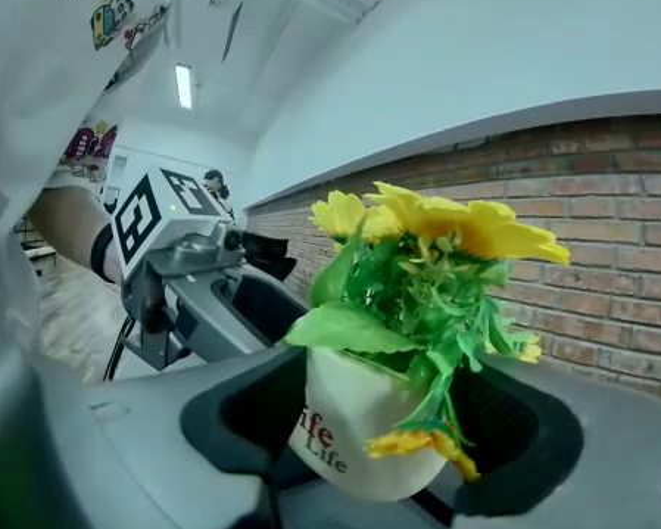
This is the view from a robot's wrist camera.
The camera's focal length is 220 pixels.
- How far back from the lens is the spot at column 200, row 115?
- I'd estimate 3.010 m.
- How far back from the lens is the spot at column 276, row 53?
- I'd estimate 1.775 m.
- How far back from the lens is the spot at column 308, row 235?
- I'd estimate 1.523 m.
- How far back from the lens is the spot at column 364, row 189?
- I'd estimate 1.029 m.
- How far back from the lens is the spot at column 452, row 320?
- I'd estimate 0.089 m.
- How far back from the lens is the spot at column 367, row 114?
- I'd estimate 0.845 m.
